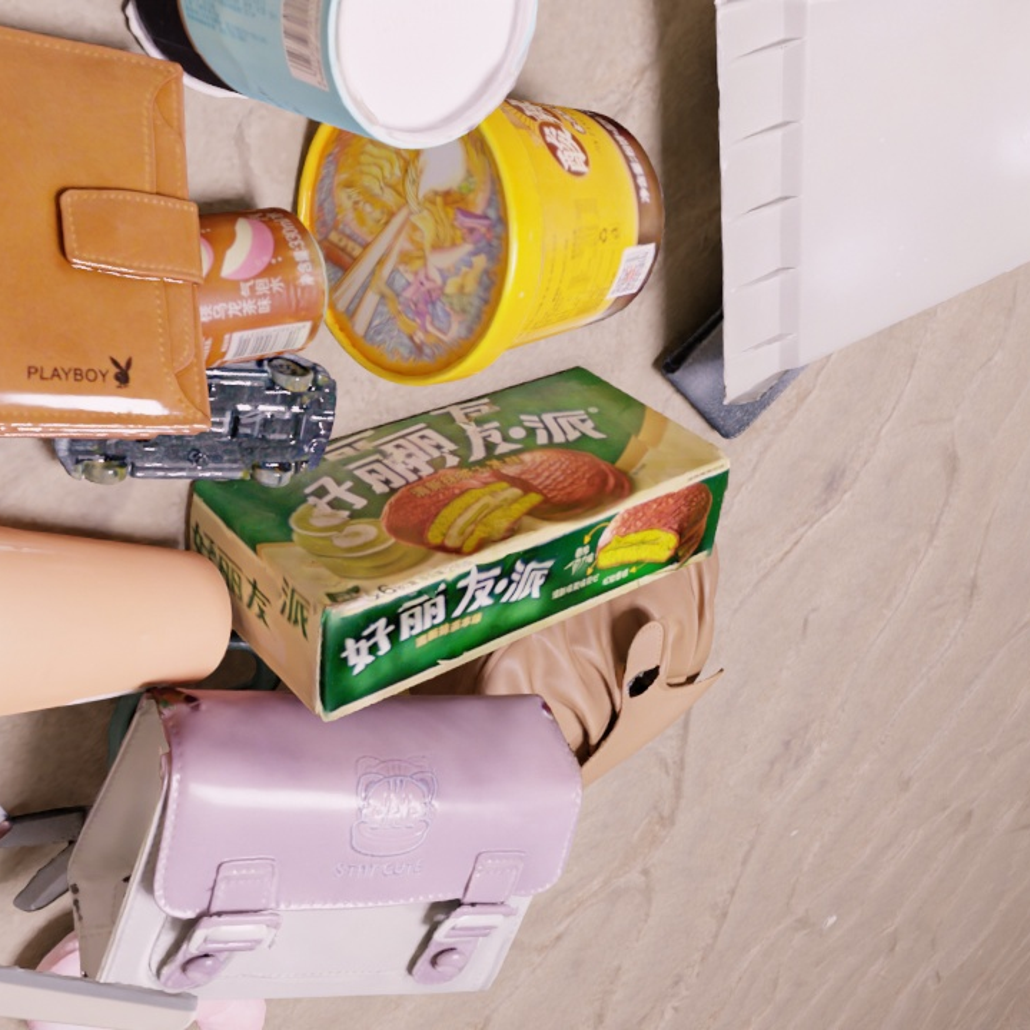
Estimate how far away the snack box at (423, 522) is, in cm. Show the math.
Opposite edges: (232, 611), (722, 454)
Real size ~ 24.3 cm
Apparent size = sqrt((722 - 232)**2 + (611 - 454)**2) = 515 px
Focal length ~ 1310 px
Distance = focal length * real size / apparent size = 1310 * 24.3 / 515 = 61.8 cm
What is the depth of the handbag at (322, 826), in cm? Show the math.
Opposite edges: (76, 842), (568, 851)
Real size ~ 22.2 cm
Apparent size = sqrt((568 - 76)**2 + (851 - 842)**2) = 492 px
Distance = focal length * real size / apparent size = 1310 * 22.2 / 492 = 59.1 cm
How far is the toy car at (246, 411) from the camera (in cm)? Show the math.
Opposite edges: (53, 440), (328, 440)
Real size ~ 11.3 cm
Apparent size = 328 - 53 = 275 px
Distance = focal length * real size / apparent size = 1310 * 11.3 / 275 = 53.8 cm
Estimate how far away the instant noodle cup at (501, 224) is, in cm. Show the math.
Opposite edges: (295, 210), (663, 210)
Real size ~ 15.2 cm
Apparent size = 663 - 295 = 368 px
Distance = focal length * real size / apparent size = 1310 * 15.2 / 368 = 54.1 cm
